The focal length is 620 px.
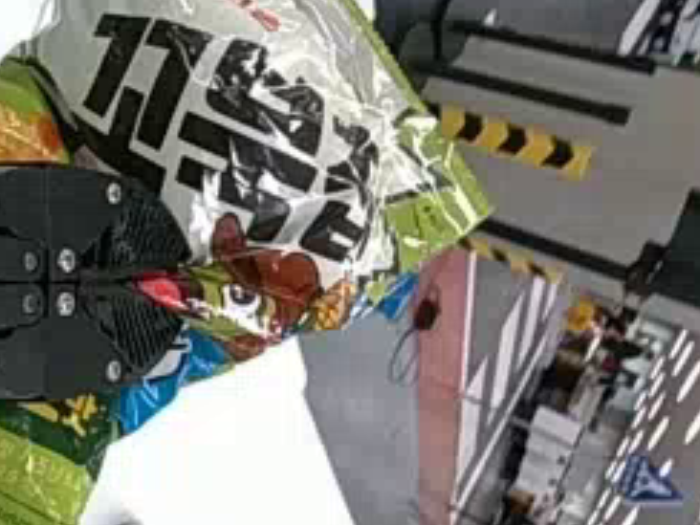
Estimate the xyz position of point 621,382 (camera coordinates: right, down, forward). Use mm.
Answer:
(4691, 2089, 10424)

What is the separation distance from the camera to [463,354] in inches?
206.27

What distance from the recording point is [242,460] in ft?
2.785

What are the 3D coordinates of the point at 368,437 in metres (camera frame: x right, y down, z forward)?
(0.123, 1.111, 3.904)

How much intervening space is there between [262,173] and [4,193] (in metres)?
0.080

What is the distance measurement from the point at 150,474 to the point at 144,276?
0.543 m

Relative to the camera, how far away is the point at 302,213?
228mm

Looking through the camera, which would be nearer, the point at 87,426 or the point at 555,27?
the point at 87,426

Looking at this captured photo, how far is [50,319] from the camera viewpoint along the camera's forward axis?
188mm

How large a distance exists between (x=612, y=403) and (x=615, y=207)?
9.232 meters

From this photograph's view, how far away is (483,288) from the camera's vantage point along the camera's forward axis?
200.54 inches

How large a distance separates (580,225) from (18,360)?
266.8cm

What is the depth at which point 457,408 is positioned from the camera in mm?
5831

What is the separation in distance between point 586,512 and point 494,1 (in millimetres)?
9058

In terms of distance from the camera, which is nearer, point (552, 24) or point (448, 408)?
point (552, 24)

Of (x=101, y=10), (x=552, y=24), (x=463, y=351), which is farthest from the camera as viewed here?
(x=463, y=351)

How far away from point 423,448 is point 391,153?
5276mm

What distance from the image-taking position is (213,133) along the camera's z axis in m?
0.217

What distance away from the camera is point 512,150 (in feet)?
8.295

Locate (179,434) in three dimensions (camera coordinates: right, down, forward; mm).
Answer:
(-193, 197, 712)

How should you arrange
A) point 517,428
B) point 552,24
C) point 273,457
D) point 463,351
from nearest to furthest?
1. point 273,457
2. point 552,24
3. point 463,351
4. point 517,428

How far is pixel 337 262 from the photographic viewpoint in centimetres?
23.7

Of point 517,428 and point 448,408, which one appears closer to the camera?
point 448,408
